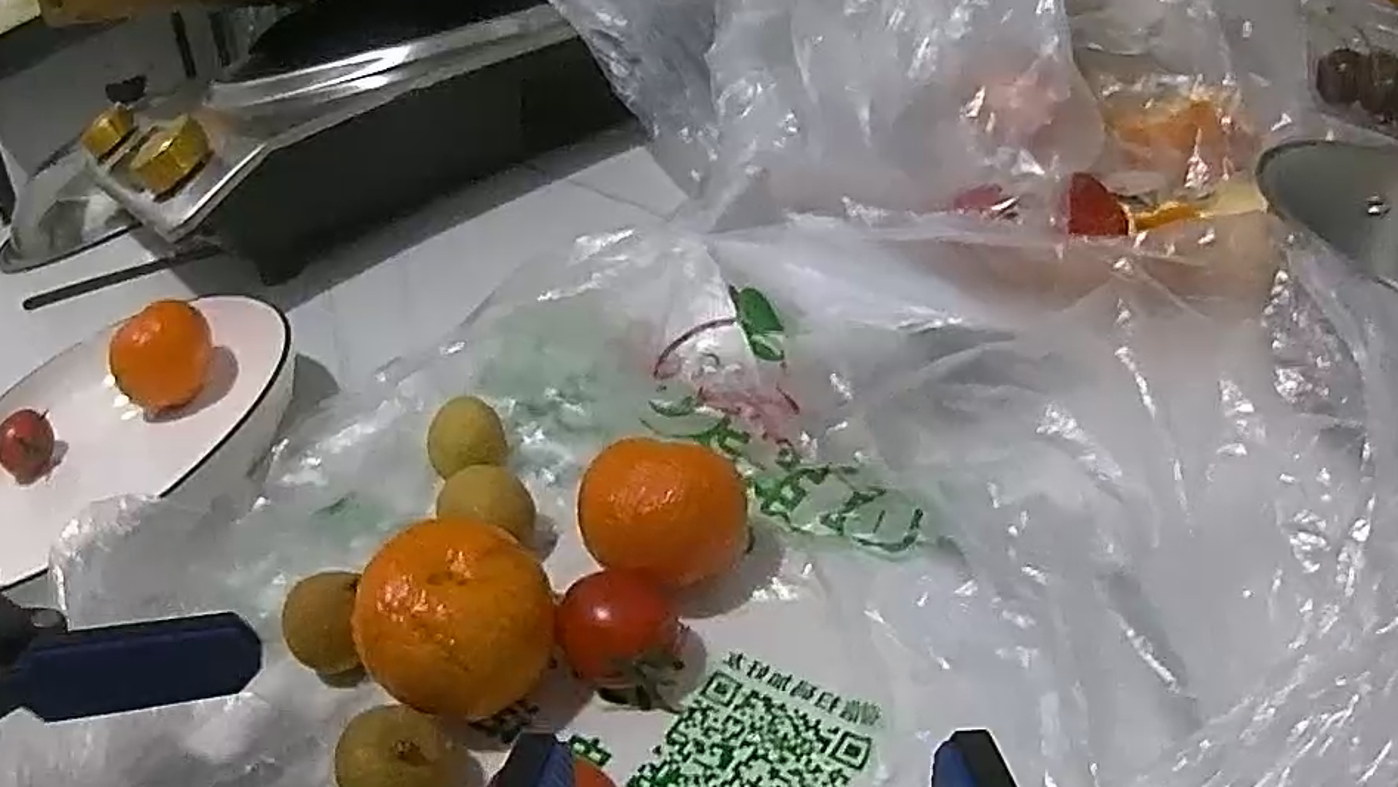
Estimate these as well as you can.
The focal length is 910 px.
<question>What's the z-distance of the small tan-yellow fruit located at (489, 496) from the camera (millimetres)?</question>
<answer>229 millimetres from the camera.</answer>
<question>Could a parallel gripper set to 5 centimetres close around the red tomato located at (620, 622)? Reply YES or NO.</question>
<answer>YES</answer>
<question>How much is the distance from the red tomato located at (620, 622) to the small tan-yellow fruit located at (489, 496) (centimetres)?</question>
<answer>6.1 centimetres or so.</answer>
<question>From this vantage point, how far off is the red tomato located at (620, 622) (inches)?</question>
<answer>Roughly 7.6 inches from the viewpoint.</answer>
